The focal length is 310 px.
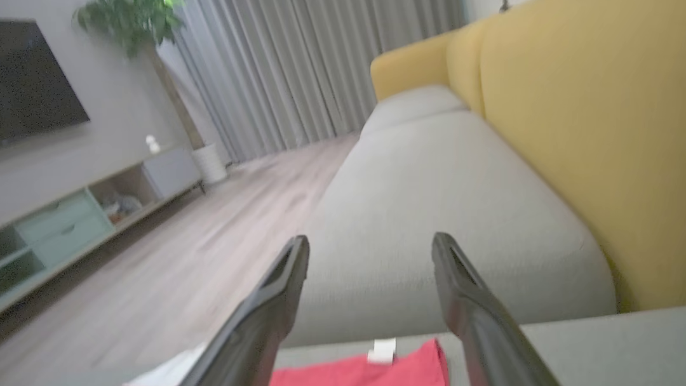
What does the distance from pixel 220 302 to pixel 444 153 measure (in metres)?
0.986

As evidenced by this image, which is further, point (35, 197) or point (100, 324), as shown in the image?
point (35, 197)

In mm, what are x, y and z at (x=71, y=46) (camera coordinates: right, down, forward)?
(-2044, -1107, 2508)

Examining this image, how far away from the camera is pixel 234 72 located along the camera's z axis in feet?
11.883

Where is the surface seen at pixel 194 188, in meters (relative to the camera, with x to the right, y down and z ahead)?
(-1.494, -0.042, 3.286)

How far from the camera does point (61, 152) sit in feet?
7.364

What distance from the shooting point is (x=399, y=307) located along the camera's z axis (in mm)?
458

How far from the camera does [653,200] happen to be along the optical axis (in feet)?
1.152

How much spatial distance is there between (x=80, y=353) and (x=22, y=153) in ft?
5.093

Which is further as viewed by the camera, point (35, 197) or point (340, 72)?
point (340, 72)

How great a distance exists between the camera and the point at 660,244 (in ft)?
1.155

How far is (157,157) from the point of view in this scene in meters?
2.589

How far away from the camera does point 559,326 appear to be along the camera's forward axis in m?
0.281

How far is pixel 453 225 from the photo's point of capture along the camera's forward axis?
511 millimetres

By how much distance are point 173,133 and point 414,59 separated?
240.3 cm

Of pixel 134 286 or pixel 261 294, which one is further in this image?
pixel 134 286

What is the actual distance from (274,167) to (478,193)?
2719 millimetres

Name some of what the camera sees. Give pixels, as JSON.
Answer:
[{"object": "TV", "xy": [9, 79]}]
